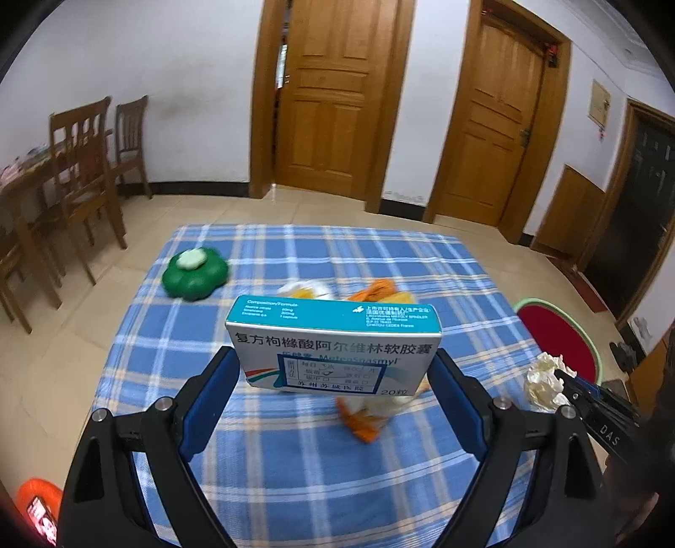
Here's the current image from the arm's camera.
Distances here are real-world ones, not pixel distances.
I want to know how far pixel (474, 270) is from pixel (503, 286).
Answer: In the real scene, pixel (474, 270) and pixel (503, 286) are separated by 125cm, point to point.
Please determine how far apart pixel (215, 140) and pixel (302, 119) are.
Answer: The distance of pixel (215, 140) from pixel (302, 119) is about 68cm.
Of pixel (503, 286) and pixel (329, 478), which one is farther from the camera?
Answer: Of pixel (329, 478) and pixel (503, 286), the more remote from the camera is pixel (503, 286).
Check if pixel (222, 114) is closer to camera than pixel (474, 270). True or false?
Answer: False.
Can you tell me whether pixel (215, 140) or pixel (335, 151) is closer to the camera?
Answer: For pixel (215, 140) versus pixel (335, 151), closer to the camera is pixel (215, 140).
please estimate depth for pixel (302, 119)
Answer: Pixel (302, 119) has a depth from the camera of 173cm.
